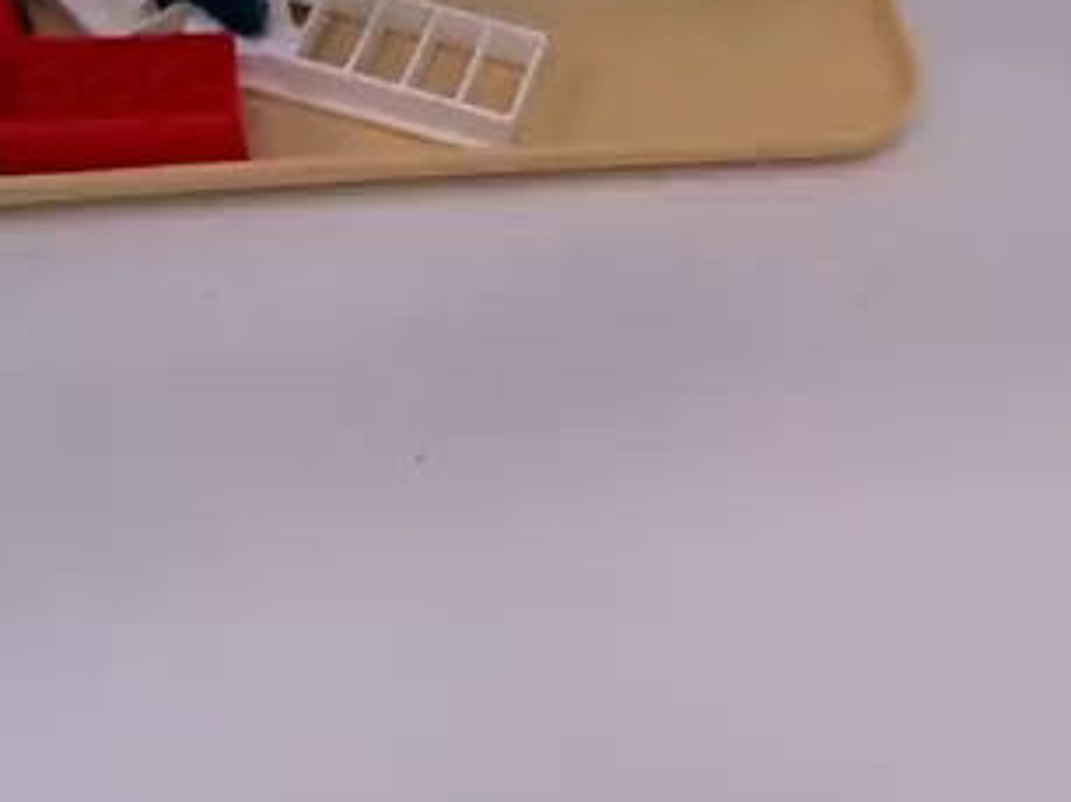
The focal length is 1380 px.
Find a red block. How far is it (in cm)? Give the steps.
Position in the image: (71, 106)
Endpoints: (108, 39), (115, 165)
Apparent size = sqrt((115 - 108)^2 + (165 - 39)^2) = 126 px
Actual size ≈ 3.4 cm
Depth = focal length * actual size / apparent size = 1380 * 3.4 / 126 = 37.2 cm
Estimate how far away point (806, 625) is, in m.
0.345
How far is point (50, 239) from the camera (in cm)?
36.1
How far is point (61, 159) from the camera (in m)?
0.357
